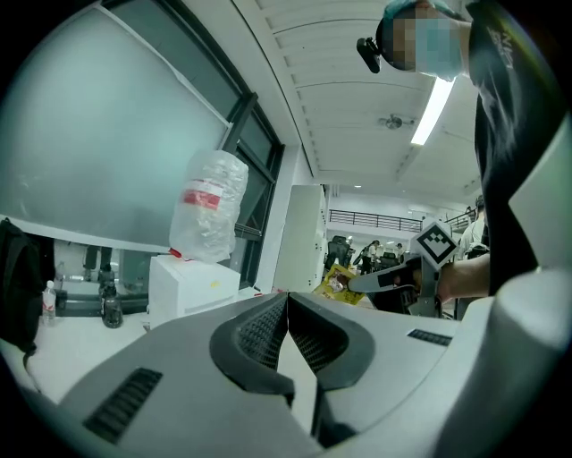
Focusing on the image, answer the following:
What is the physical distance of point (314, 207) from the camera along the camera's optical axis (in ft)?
5.716

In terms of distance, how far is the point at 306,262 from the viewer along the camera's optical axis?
5.318 ft

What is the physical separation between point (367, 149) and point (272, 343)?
301.8 centimetres

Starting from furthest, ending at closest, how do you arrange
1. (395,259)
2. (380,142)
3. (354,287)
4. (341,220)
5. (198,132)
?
(341,220) → (395,259) → (380,142) → (198,132) → (354,287)

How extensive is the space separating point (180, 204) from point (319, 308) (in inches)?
22.95

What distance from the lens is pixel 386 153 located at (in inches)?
80.85

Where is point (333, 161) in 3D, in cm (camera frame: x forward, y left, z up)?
(275.2, -107.8, 146.4)

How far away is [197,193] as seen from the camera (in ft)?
1.446

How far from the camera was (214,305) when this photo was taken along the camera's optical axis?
49.3cm

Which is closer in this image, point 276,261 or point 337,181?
point 276,261

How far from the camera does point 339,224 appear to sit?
236.03 inches

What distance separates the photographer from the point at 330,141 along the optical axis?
7.271 feet

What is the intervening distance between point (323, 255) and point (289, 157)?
1922 millimetres

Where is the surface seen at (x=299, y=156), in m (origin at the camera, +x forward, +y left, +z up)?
(2.126, -0.244, 1.199)

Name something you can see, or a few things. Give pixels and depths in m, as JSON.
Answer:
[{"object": "packet", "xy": [341, 284], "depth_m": 0.223}]

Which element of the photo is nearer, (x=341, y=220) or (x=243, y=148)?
(x=243, y=148)

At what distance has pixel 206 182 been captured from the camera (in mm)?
461

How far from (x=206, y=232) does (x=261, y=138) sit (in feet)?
6.231
